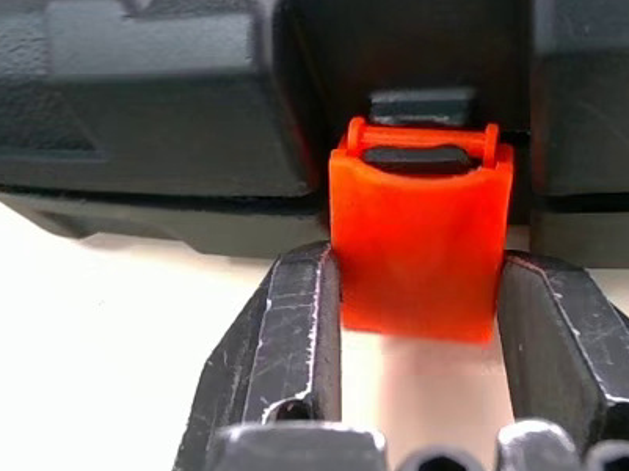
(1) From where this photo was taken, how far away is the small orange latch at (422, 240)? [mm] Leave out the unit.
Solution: 94
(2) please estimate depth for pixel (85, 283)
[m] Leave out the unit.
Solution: 0.158
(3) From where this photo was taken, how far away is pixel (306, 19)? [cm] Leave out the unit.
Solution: 8.6
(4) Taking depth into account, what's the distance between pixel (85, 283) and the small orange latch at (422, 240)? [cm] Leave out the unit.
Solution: 9.7
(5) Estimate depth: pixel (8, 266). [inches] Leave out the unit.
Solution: 6.7
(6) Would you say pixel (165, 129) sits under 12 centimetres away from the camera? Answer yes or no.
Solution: Yes.
